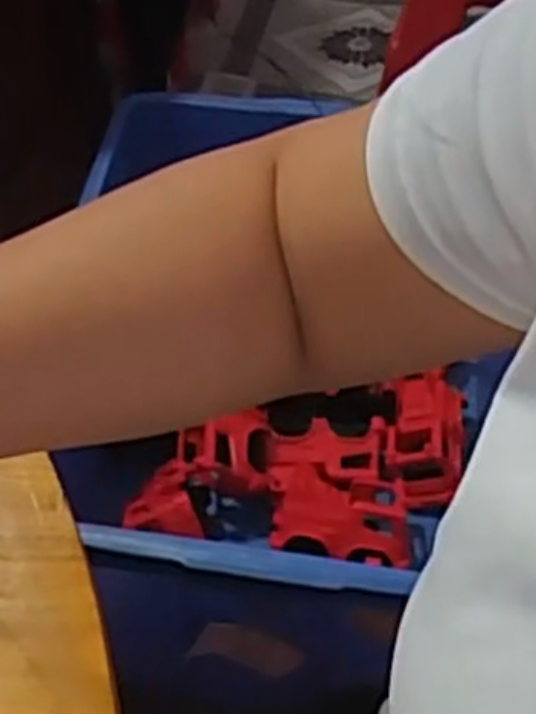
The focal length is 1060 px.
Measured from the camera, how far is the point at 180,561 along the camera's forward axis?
0.86 m

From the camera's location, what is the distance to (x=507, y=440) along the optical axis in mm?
237

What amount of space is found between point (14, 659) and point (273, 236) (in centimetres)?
19.5

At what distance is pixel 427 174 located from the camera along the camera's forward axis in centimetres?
28.1

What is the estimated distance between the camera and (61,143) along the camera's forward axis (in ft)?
6.05

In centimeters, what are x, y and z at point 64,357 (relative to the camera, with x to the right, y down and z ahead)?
(-5.9, 0.0, 30.3)

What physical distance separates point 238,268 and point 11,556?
17.8 cm

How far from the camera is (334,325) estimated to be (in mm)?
349

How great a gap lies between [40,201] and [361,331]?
161.1 cm

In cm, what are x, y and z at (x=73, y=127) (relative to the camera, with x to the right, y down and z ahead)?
(-34.4, -40.7, 183.8)

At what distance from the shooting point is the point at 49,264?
0.31m

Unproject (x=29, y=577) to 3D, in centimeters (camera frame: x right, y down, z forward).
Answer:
(-9.7, 8.9, 42.6)

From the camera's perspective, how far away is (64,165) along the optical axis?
1.88 m

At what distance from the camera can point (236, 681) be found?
106.2 centimetres

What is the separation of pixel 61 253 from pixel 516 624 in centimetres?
16.9

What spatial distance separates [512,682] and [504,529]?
30mm

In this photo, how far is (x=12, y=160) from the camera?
5.843ft
